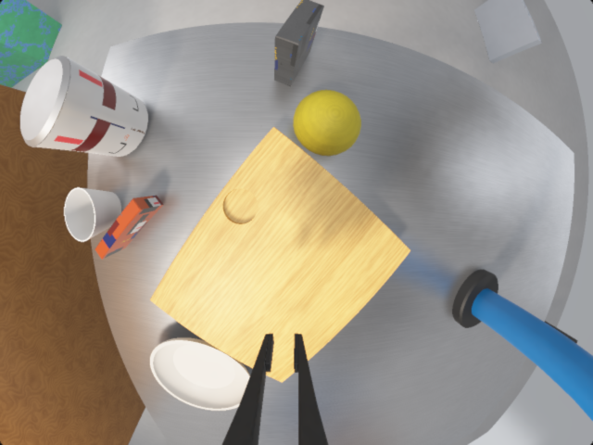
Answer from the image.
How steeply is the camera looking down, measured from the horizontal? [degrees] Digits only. 79
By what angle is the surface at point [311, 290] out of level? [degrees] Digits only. 0
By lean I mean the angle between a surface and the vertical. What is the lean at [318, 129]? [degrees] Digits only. 53
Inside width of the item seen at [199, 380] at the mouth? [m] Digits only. 0.12
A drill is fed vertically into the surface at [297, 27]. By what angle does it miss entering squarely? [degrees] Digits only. 0
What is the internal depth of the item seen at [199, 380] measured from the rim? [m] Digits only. 0.02
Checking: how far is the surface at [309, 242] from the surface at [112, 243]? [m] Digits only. 0.18
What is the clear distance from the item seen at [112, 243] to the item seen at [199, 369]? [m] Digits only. 0.11
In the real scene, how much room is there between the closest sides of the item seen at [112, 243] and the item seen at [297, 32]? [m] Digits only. 0.16
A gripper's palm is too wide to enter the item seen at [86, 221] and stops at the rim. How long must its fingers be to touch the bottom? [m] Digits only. 0.05
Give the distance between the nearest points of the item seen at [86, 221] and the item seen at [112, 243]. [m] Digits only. 0.01
